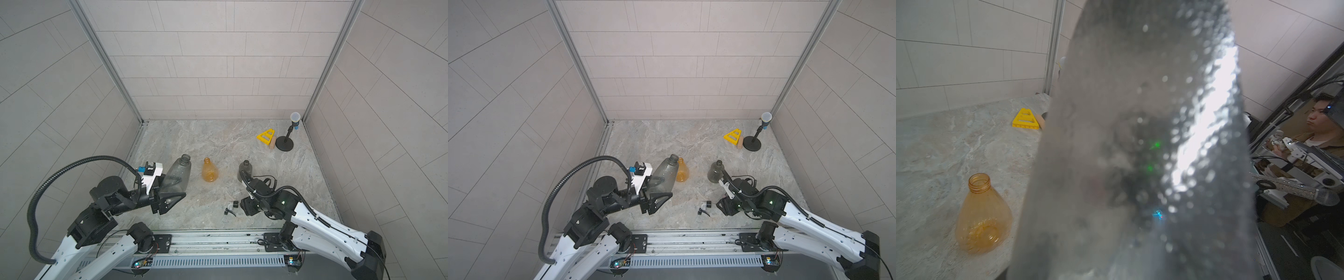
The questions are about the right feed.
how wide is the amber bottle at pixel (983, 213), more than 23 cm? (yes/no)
no
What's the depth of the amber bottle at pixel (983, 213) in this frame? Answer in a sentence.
The z-distance from the camera to the amber bottle at pixel (983, 213) is 30.2 cm.
